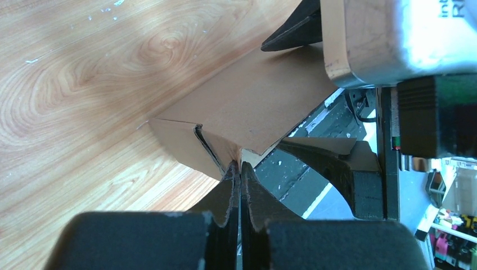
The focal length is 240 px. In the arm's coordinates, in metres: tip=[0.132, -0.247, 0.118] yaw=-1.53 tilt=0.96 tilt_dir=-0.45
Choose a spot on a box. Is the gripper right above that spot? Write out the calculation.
Box: pixel (225, 125)
Where the gripper would land: (177, 146)
Gap right in the picture ~ -0.009 m, ignoring height (the point only appears right of the landing spot because of the viewpoint)
Gap up in the picture ~ 0.025 m
Picture right, in the arm's axes = (cos(yaw), sin(yaw)) = (cos(-1.53), sin(-1.53)) = (0.041, -0.999)
Picture up, in the arm's axes = (-sin(yaw), cos(yaw)) = (0.999, 0.041)
Move = gap right * picture right + gap up * picture up = -0.009 * (0.041, -0.999) + 0.025 * (0.999, 0.041) = (0.025, 0.010) m
Goal = tip + move = (0.132, -0.247) + (0.025, 0.010) = (0.157, -0.237) m
Length of the move = sqrt(0.025**2 + 0.010**2) = 0.027 m
Lined up (within 0.02 m)? 0.027 >= 0.02, so no
